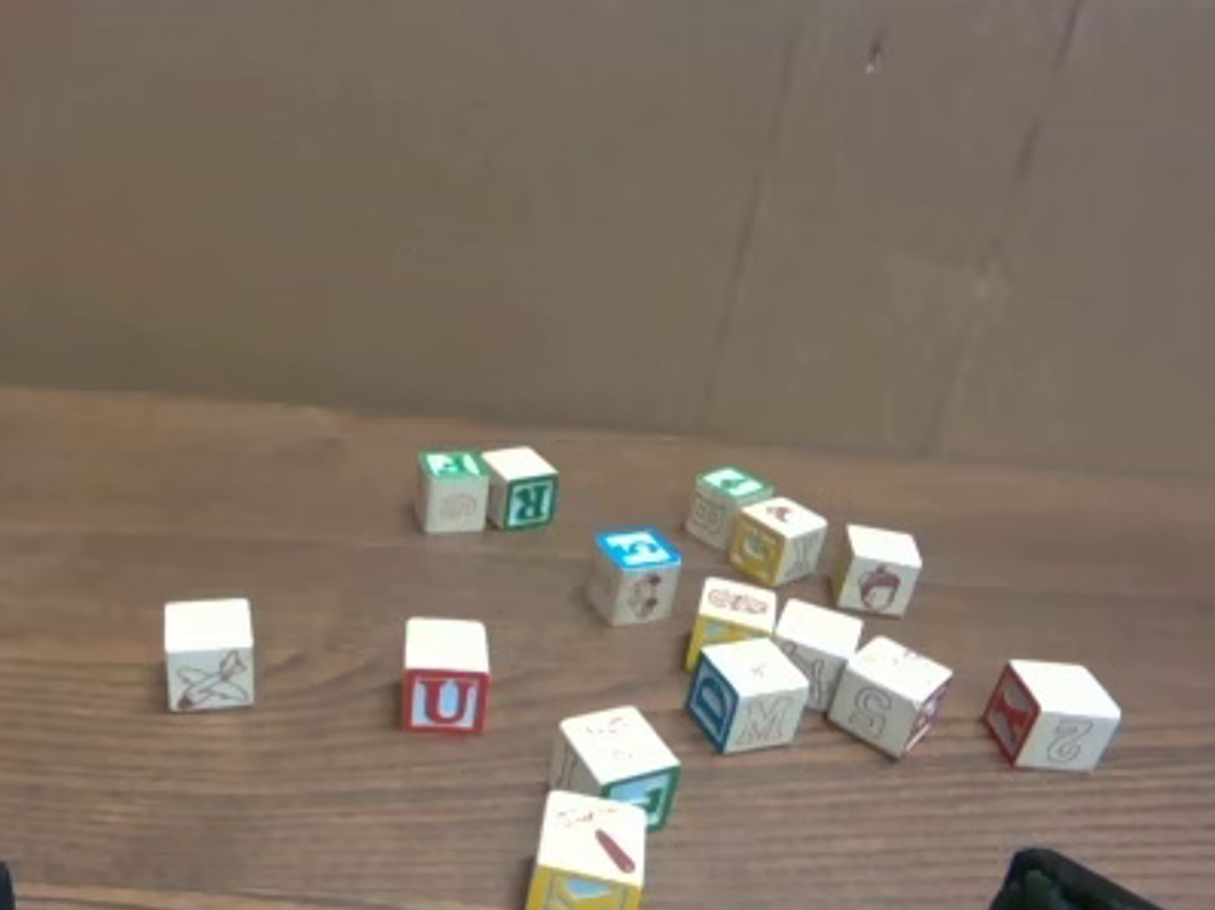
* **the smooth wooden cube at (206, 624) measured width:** 3 cm
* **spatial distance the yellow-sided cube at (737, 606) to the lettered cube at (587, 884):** 16 cm
